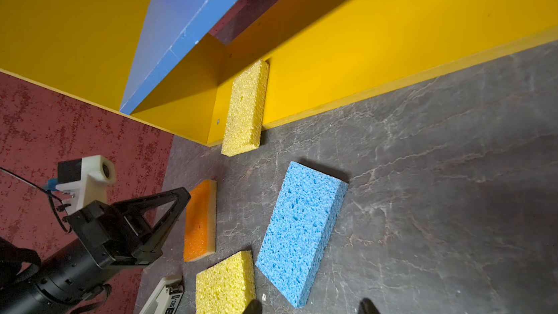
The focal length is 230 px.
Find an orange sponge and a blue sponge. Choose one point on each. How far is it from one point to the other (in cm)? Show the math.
Orange sponge: at (202, 205), depth ≈ 37.1 cm
Blue sponge: at (311, 194), depth ≈ 22.7 cm
Difference in the image plane ≈ 17.8 cm
Depth difference = 37.1 − 22.7 = 14.4 cm
Straight-line distance = √(difference in the image plane² + depth difference²) = √(17.8² + 14.4²) = 22.9 cm
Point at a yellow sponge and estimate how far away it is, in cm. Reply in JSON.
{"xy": [226, 282], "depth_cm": 28.7}
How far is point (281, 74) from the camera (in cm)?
30.7
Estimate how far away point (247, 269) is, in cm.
27.6
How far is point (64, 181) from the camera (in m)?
0.265
